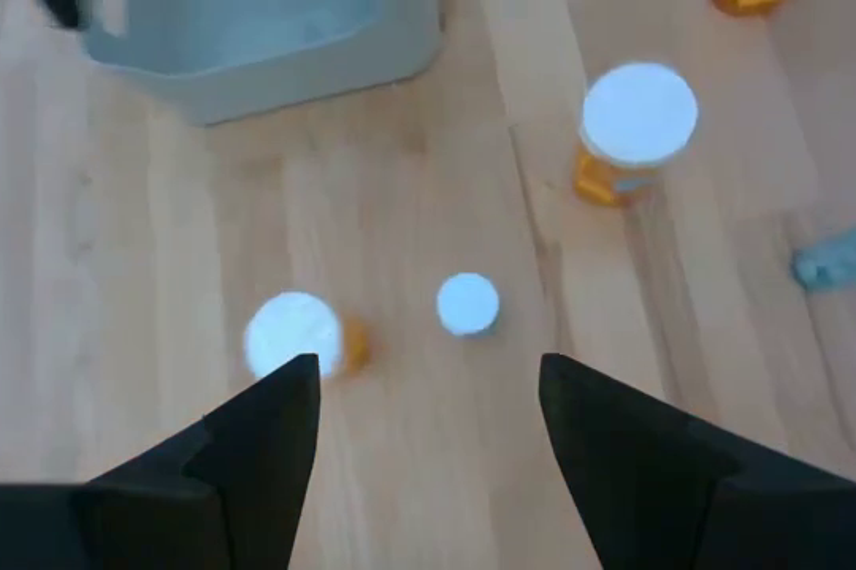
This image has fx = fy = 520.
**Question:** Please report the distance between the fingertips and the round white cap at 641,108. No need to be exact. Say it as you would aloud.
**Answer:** One hundred seventy millimetres

